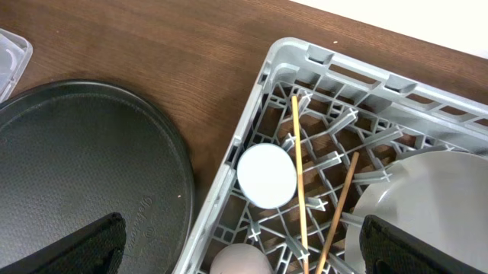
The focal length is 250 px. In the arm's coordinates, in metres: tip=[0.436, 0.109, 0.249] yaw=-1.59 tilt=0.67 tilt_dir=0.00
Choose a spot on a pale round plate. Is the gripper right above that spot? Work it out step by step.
Pale round plate: pixel (431, 202)
Where the gripper would land: (244, 206)
Gap right in the picture ≈ 0.221 m
Gap up in the picture ≈ 0.007 m
Picture right, in the arm's axes = (cos(yaw), sin(yaw)) = (cos(-1.59), sin(-1.59)) = (-0.019, -1.000)
Picture up, in the arm's axes = (-sin(yaw), cos(yaw)) = (1.000, -0.019)
Move = gap right × picture right + gap up × picture up = 0.221 × (-0.019, -1.000) + 0.007 × (1.000, -0.019) = (0.003, -0.221) m
New position = tip + move = (0.436, 0.109) + (0.003, -0.221) = (0.439, -0.112) m
Length of the move = √(0.003² + (-0.221)²) = 0.221 m
Lined up (within 0.02 m)? 0.221 ≥ 0.02, so no
